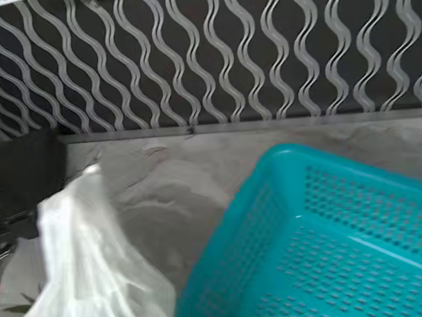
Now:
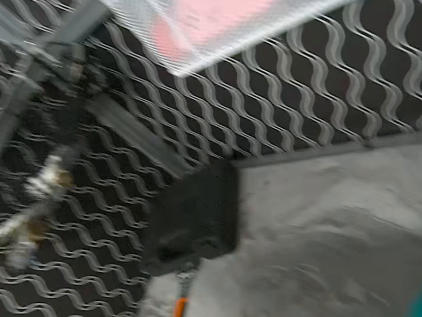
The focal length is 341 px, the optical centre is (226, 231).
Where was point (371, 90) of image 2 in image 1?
[191, 77]
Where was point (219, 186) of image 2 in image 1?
[39, 158]
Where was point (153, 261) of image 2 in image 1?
out of view
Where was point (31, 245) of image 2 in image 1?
out of view
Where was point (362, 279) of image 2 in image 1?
[182, 248]
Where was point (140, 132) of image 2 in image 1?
out of view
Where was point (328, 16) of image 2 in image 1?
out of view
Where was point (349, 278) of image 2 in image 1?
[170, 248]
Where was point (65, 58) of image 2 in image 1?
out of view
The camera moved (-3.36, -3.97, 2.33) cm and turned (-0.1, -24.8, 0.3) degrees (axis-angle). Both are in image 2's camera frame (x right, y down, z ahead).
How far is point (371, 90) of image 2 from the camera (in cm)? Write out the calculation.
Same point in image 1: (191, 77)
Lens distortion: small, but non-square pixels can throw off triangulation
Depth by eye ~ 50.9 cm
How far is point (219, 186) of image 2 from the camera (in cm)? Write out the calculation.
Same point in image 1: (39, 158)
Lens distortion: small, but non-square pixels can throw off triangulation
Depth by eye ~ 67.1 cm
